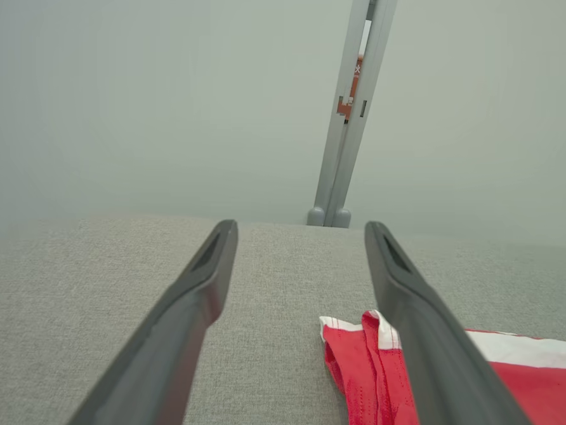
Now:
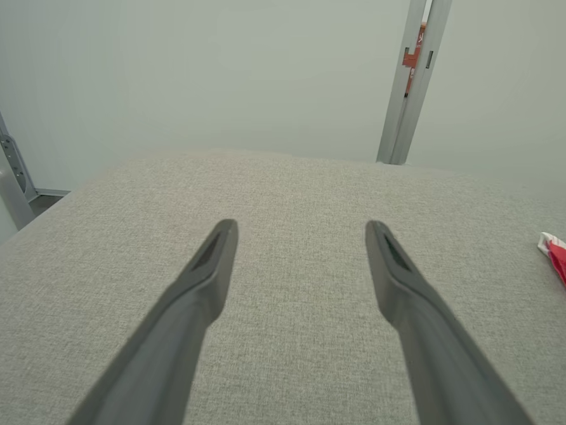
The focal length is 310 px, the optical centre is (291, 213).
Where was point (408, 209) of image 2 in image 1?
[342, 311]
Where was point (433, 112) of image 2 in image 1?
[368, 161]
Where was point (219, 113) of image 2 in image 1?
[139, 159]
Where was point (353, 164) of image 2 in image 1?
[284, 239]
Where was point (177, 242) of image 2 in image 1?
[37, 402]
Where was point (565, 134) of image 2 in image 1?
[489, 182]
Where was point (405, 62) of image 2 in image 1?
[339, 109]
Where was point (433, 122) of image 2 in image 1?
[368, 171]
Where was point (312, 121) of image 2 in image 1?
[245, 169]
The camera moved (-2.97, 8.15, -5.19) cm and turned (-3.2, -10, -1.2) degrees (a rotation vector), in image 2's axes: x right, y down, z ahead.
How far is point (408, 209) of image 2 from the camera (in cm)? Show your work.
In image 1: (342, 311)
Lens distortion: small
Corrected for the turn = (342, 311) rotated by (3.2, 10, 1.2) degrees = (396, 298)
Disparity in y = 298 - 209 = 89 px
Pixels from centre = 298 - 213 = 85 px
Depth = (focal length × move down - pixels from centre × move ahead) / disparity = (310 × 8.15 - 85 × (-5.19)) / 89 = (2526.5 - (-441.15)) / 89 = 2967.65 / 89 = 33.3 cm
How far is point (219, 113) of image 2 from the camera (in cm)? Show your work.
In image 1: (139, 159)
Lens distortion: small
Corrected for the turn = (139, 159) rotated by (3.2, 10, 1.2) degrees = (201, 143)
Disparity in y = 143 - 113 = 30 px
Pixels from centre = 143 - 213 = -70 px
Depth = (focal length × move down - pixels from centre × move ahead) / disparity = (310 × 8.15 - (-70) × (-5.19)) / 30 = (2526.5 - 363.3) / 30 = 2163.2 / 30 = 72.1 cm
